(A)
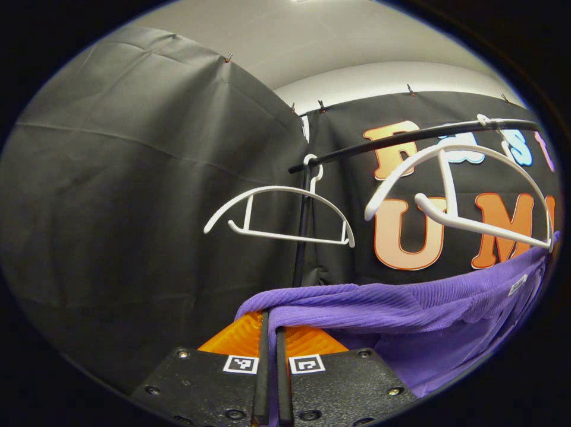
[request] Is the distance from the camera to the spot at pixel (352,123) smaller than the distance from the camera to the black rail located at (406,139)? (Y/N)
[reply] N
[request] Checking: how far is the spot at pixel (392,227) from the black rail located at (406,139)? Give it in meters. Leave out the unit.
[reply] 0.512
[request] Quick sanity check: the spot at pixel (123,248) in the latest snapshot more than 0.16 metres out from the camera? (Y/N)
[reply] Y
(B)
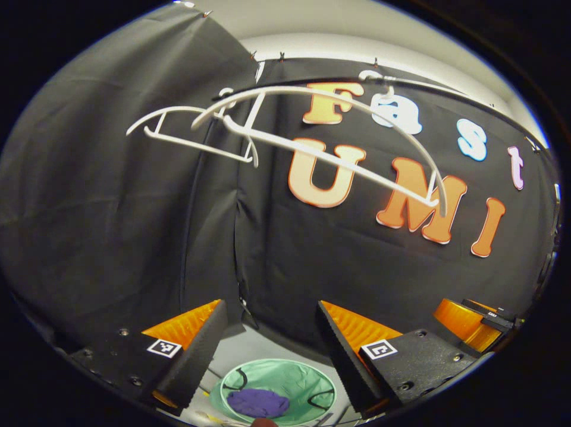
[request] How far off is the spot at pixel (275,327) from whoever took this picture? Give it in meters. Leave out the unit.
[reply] 0.964
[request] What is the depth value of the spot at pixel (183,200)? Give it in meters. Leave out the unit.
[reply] 0.645
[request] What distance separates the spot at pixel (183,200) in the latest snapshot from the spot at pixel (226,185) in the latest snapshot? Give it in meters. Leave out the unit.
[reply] 0.280
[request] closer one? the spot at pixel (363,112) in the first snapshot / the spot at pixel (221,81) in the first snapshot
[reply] spot at pixel (221,81) in the first snapshot
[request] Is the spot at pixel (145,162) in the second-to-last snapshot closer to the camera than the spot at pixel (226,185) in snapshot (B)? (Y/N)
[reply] Y
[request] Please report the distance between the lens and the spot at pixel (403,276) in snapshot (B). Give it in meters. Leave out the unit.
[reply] 0.626
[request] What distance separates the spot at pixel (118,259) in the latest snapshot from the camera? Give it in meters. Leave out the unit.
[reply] 0.398
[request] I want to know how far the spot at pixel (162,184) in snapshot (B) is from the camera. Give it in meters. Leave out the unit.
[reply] 0.533
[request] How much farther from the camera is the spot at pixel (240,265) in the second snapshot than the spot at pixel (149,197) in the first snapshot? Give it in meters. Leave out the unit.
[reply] 0.682
